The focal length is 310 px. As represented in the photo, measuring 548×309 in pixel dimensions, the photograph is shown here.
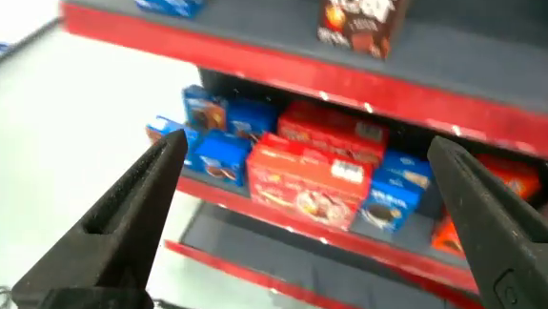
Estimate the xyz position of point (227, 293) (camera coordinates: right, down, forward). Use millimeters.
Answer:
(-161, 483, 1069)

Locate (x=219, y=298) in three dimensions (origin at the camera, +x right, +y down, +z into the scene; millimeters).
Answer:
(-186, 499, 1060)

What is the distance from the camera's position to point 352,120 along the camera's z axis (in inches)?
27.41

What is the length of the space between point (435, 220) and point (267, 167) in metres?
0.42

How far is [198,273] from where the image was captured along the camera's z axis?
1106 mm

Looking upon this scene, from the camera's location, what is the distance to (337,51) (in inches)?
15.23

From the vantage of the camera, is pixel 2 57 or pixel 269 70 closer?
pixel 269 70

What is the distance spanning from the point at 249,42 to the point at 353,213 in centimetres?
39.5

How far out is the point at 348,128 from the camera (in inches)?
26.85

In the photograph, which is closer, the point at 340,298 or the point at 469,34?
the point at 469,34

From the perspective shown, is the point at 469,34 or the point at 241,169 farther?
the point at 241,169

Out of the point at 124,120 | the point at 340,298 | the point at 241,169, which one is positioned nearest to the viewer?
the point at 241,169

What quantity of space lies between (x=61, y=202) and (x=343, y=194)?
119.1 centimetres

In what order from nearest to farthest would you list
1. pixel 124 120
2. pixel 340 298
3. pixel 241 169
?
pixel 241 169, pixel 340 298, pixel 124 120

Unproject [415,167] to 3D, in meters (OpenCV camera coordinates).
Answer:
(0.299, 0.027, 0.644)

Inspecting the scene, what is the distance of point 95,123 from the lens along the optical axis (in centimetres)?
144.6

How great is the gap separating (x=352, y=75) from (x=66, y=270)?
1.149 feet

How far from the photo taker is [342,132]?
0.67 meters

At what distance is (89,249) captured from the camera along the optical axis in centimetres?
7.5

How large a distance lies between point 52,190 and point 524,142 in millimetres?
1514

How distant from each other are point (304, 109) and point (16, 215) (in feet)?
4.01

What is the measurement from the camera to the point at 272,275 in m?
1.08

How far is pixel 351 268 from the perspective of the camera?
3.536 feet
